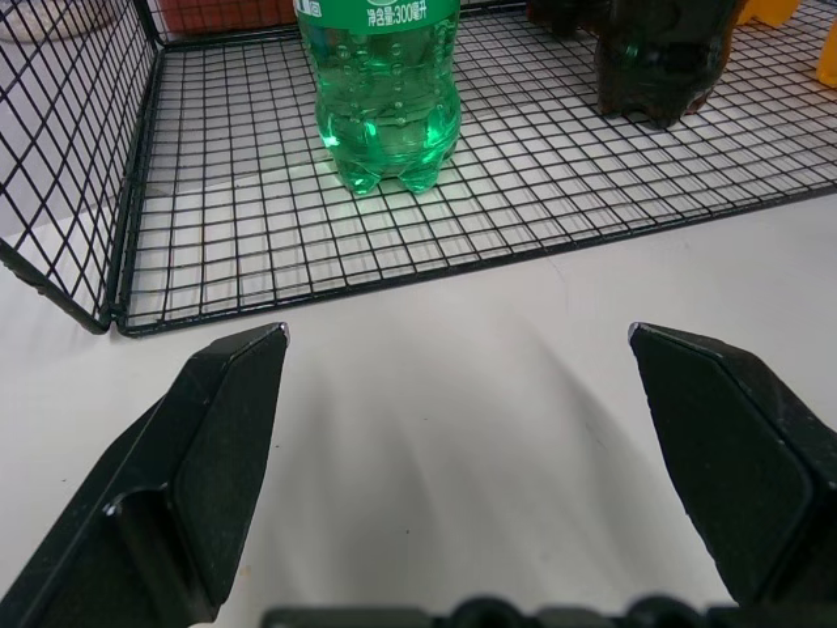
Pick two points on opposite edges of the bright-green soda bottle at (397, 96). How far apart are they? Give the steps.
True size ~ 5.6 cm
Edge pixels: (318, 96), (458, 96)
Apparent size = 458 - 318 = 140 px
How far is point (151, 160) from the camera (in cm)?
25.4
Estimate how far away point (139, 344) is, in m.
0.17
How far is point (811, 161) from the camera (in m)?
0.24
